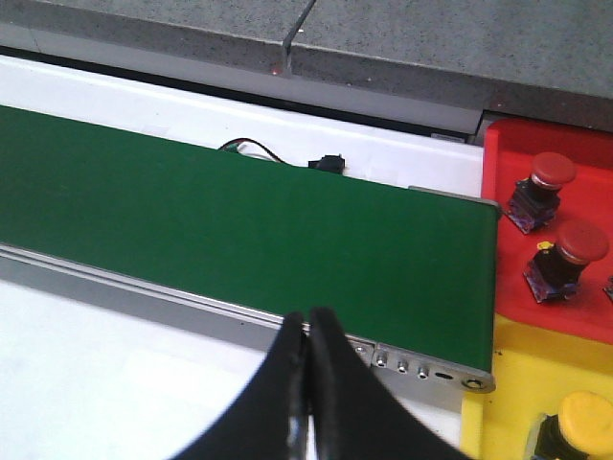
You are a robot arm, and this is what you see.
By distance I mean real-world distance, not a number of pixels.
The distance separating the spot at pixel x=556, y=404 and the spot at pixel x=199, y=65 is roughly 51.3cm.
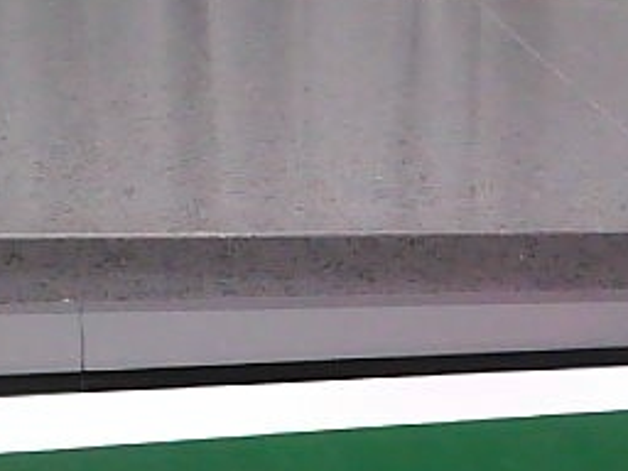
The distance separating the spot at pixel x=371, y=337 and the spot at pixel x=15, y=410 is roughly 20.0cm.
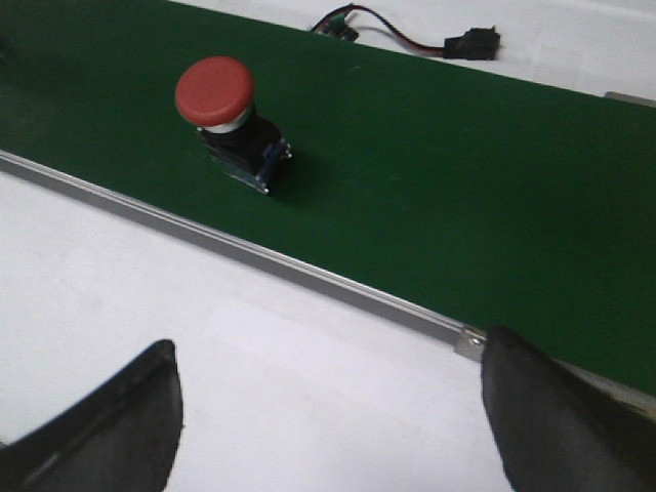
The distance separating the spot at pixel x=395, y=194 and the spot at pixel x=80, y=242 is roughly 24.9cm.
